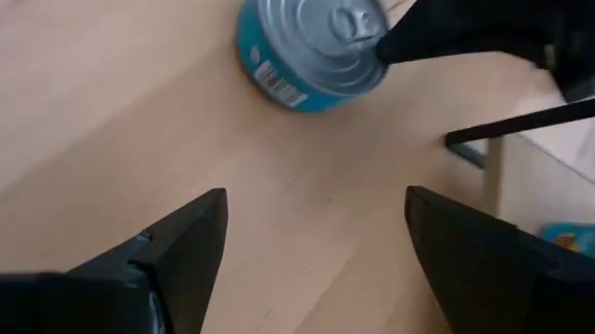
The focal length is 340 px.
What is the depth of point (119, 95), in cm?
15.6
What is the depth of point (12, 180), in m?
0.13
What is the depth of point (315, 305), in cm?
18.5
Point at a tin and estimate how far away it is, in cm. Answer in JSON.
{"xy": [310, 34], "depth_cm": 17.3}
